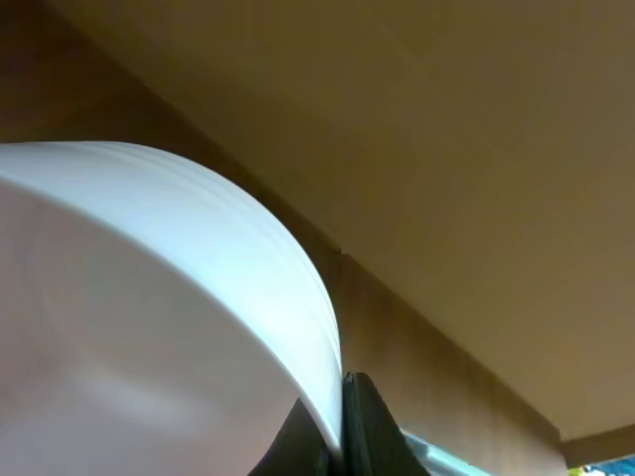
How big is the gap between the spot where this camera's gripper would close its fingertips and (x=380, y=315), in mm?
358

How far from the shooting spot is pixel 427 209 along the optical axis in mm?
417

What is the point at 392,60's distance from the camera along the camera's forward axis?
1.144 ft

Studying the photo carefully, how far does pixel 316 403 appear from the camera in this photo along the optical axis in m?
0.071

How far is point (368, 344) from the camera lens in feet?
1.341

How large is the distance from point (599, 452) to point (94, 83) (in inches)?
27.47

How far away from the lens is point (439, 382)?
44.9 centimetres

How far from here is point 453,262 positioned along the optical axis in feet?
1.456

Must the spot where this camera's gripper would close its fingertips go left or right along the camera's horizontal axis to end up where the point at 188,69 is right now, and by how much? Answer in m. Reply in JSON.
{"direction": "left", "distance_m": 0.122}

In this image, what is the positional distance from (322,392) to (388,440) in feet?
0.051

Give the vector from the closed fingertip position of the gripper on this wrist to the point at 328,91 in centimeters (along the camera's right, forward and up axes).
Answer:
(0.6, 28.3, 16.4)

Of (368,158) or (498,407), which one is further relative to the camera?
(498,407)

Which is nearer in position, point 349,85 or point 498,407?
point 349,85

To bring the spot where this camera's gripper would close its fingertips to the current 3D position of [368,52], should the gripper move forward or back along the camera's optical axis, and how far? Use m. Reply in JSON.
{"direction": "forward", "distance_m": 0.256}

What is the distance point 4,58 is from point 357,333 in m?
0.359

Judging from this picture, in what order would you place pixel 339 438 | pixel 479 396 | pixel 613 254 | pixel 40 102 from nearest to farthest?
pixel 339 438 < pixel 40 102 < pixel 613 254 < pixel 479 396

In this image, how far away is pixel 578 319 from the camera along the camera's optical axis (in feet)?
1.457

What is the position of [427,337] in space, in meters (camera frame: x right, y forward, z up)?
(0.125, 0.479, -0.112)

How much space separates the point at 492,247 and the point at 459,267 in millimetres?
41

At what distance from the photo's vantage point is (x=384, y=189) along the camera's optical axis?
0.418 metres

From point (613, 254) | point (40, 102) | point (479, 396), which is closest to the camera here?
point (40, 102)

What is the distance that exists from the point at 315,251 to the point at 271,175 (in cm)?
9.0

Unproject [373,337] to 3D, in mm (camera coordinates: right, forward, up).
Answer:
(56, 420, -98)

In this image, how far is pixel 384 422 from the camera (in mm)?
69

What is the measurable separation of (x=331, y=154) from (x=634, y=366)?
411mm

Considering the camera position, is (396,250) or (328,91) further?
(396,250)

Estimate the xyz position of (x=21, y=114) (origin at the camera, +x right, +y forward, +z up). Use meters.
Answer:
(-0.208, 0.309, 0.087)
